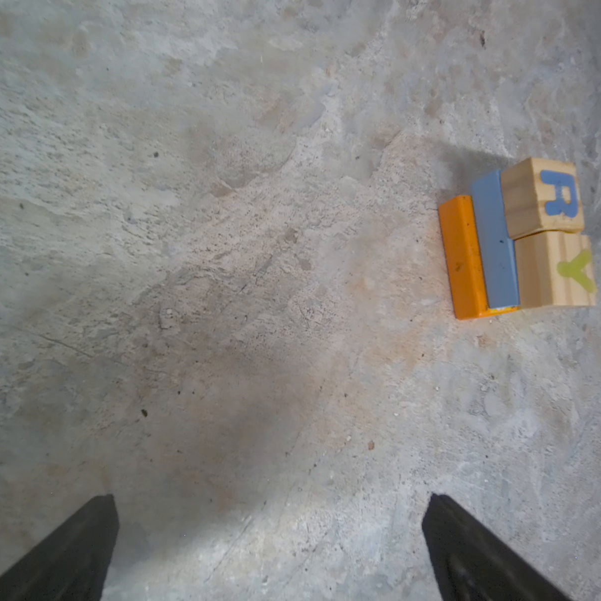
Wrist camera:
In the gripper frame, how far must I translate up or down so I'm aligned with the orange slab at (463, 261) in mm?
36 mm up
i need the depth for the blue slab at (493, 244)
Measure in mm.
161 mm
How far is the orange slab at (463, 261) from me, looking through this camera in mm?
170 mm
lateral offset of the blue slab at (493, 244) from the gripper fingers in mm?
108 mm to the right
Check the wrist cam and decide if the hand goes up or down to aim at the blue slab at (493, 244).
Up
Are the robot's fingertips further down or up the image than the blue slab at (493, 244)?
Down
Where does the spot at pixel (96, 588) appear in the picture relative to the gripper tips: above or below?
Below
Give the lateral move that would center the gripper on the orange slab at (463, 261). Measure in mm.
99 mm to the right
